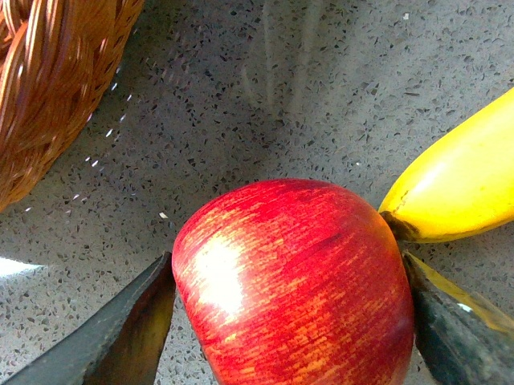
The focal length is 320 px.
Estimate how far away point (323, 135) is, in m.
0.143
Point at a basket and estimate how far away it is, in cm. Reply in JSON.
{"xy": [61, 46], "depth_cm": 7.9}
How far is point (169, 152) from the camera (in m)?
0.149
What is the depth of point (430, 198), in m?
0.107
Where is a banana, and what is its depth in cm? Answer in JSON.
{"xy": [454, 194], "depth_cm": 10.4}
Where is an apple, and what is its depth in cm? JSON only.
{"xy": [290, 273], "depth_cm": 7.0}
